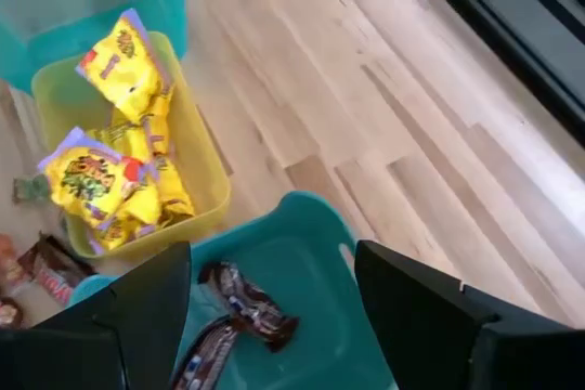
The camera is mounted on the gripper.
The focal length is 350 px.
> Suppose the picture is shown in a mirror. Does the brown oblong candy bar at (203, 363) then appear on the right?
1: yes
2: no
1
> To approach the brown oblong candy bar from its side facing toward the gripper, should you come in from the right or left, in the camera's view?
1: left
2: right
2
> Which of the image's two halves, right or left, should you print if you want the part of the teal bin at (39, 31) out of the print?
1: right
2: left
1
